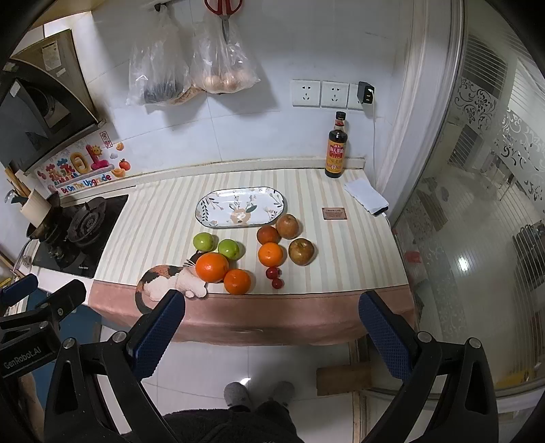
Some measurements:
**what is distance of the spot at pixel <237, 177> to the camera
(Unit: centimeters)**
around 75.2cm

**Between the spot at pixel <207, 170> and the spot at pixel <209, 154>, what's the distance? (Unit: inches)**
around 2.7in

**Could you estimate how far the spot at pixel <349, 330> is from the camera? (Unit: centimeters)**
around 46.9cm

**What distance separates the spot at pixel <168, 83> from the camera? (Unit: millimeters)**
around 405mm

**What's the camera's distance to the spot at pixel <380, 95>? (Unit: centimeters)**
around 50.8cm

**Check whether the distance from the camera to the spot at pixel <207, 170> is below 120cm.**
yes

